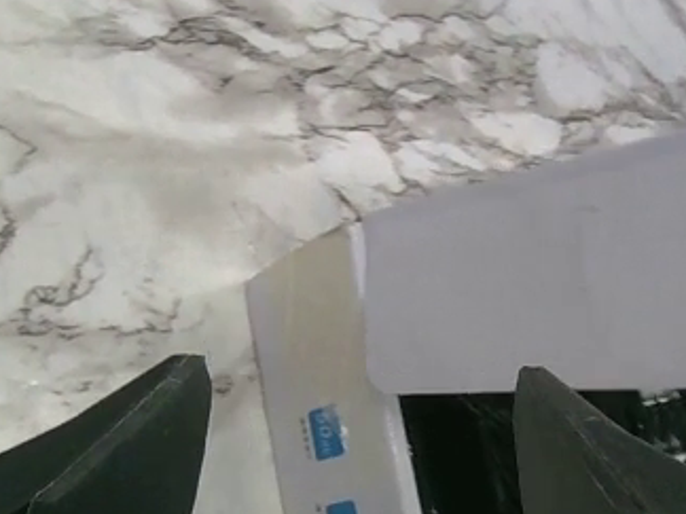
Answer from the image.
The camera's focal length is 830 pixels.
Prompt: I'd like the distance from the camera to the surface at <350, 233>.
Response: 24.5 cm.

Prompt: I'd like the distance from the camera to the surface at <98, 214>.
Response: 26.7 cm.

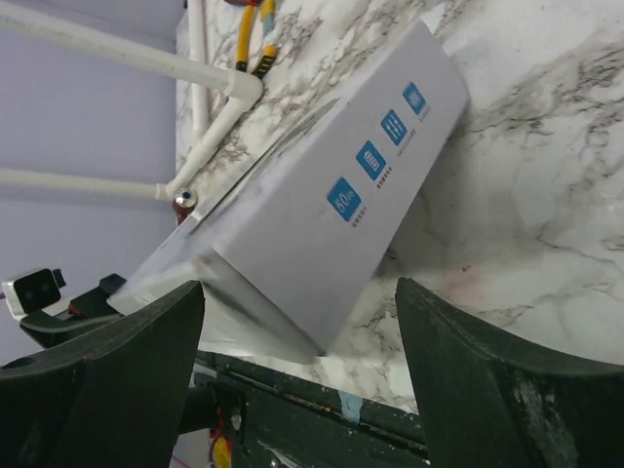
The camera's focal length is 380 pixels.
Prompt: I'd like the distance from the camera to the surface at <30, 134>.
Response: 74.8 cm.

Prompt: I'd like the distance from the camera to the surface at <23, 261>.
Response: 71.6 cm.

